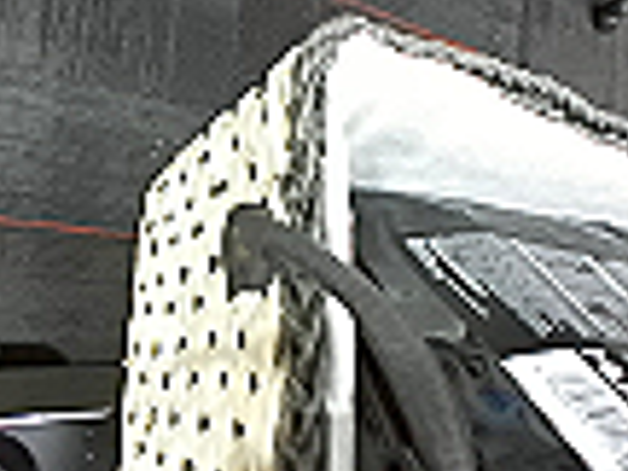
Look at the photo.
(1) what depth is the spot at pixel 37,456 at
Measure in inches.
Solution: ~16.1 in
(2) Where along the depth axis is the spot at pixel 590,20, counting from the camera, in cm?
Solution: ~123.1 cm
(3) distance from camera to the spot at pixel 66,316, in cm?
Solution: ~66.9 cm
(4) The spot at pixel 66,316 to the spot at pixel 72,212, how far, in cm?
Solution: ~13.4 cm
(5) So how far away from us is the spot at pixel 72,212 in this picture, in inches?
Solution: ~26.6 in
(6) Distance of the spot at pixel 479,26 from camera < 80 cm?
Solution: no
